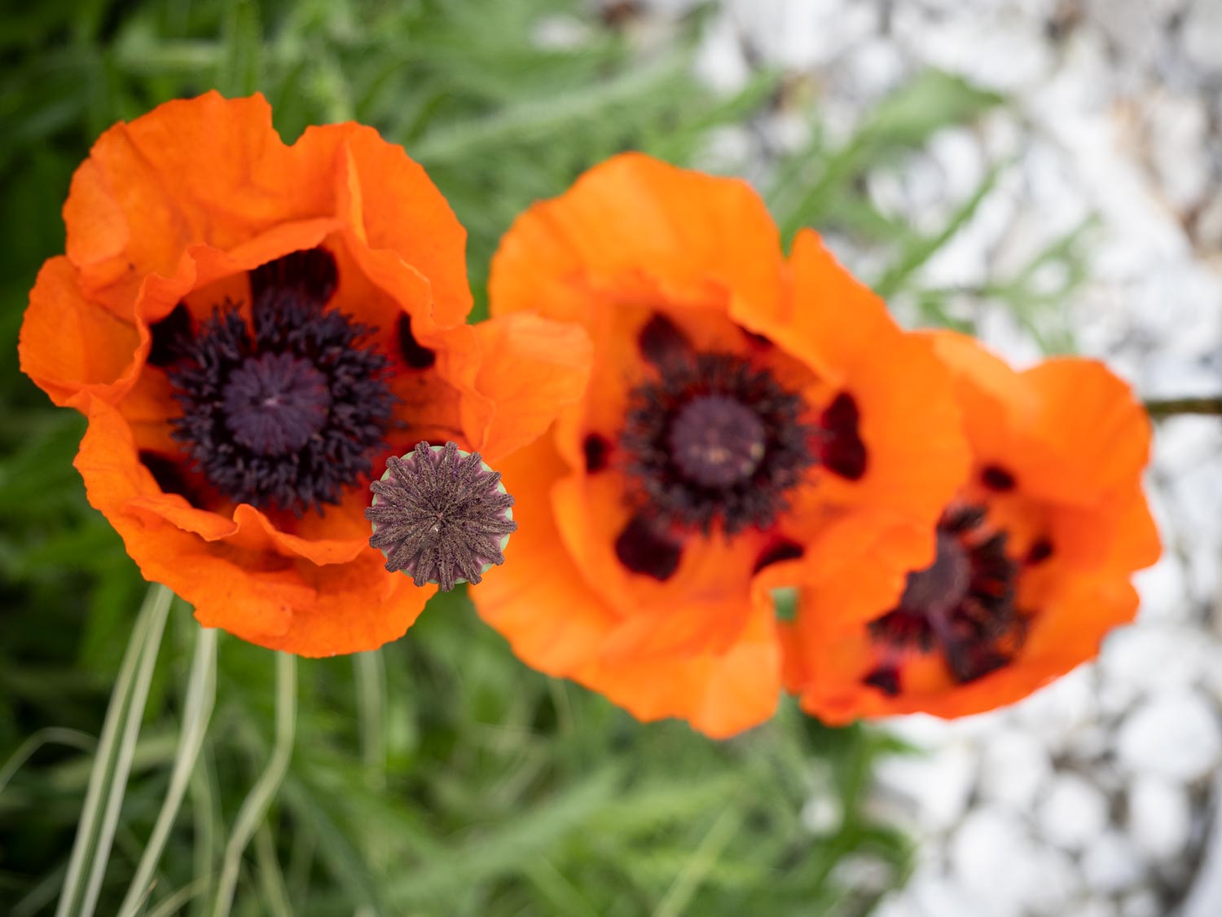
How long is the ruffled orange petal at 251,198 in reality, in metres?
Probably 0.07 m.
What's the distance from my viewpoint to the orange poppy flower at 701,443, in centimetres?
37 cm or so.
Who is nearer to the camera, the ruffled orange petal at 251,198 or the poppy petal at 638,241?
It looks like the ruffled orange petal is nearer.
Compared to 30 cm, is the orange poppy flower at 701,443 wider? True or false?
false
